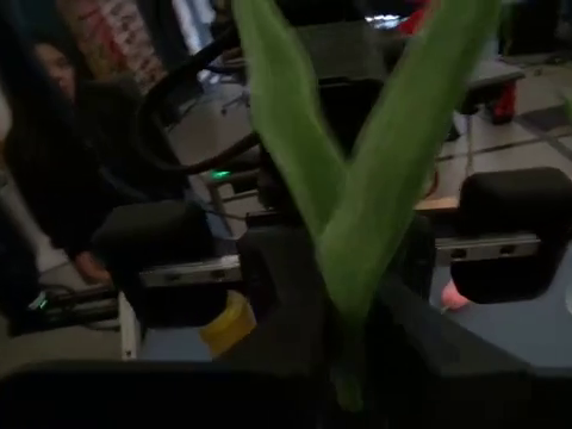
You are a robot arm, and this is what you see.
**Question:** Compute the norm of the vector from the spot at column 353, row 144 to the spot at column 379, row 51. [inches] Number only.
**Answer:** 1.5

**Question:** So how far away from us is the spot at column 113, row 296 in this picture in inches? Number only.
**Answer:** 27.7

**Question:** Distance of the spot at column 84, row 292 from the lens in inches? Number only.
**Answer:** 28.4

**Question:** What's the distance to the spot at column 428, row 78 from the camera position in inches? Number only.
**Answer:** 2.6

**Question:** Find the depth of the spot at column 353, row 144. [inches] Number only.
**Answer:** 6.3

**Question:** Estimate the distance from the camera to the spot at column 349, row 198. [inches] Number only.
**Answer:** 3.1

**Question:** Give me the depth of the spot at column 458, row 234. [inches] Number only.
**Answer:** 6.1

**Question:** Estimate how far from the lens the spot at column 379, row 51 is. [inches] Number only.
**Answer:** 5.4

